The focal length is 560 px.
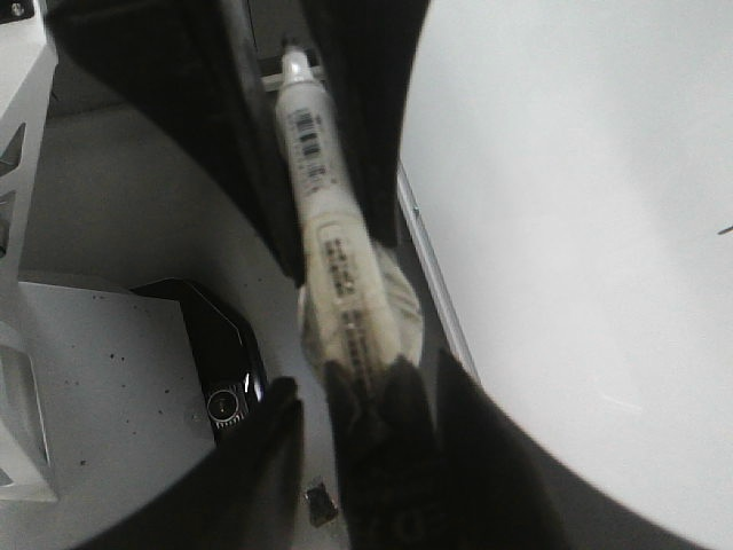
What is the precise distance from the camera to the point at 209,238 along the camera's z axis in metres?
1.09

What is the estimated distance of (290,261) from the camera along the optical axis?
0.406 feet

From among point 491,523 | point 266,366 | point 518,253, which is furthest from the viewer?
point 266,366

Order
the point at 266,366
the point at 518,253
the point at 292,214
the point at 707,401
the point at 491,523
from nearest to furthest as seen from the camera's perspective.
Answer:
the point at 491,523 < the point at 292,214 < the point at 707,401 < the point at 518,253 < the point at 266,366

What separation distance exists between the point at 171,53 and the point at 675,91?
0.31m

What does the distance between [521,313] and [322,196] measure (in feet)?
1.02

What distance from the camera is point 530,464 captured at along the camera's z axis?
0.09 m

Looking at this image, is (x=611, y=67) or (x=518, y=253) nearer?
(x=611, y=67)

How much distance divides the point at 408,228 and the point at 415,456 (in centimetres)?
40.7

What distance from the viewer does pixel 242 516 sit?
7.8 cm

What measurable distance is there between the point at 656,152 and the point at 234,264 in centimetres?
86.8

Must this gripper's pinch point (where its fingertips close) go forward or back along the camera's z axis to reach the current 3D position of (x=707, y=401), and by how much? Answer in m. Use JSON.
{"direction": "forward", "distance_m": 0.192}

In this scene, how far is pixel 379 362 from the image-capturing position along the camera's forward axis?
0.350 ft

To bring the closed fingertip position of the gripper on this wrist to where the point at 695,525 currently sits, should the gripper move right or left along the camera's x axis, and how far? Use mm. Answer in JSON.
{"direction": "right", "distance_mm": 36}

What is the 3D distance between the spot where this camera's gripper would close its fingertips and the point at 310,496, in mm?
915

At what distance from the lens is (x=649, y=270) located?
0.33 m

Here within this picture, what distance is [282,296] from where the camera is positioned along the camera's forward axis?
1061 mm

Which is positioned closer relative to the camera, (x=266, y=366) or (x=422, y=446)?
(x=422, y=446)

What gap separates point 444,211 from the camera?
0.46 meters

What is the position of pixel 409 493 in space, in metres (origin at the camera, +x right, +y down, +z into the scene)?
(0.006, 0.037, 0.090)

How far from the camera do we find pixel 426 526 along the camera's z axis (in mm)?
87

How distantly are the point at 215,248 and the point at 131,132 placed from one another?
305 mm

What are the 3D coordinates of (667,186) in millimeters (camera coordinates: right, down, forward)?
(167, -43, 319)

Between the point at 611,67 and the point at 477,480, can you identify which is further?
the point at 611,67

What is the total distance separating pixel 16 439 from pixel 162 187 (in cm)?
77.5

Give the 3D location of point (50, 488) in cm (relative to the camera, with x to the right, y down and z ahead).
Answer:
(-26.4, 18.6, 46.6)

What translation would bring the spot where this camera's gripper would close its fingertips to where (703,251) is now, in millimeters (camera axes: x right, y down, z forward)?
(180, -38, 189)
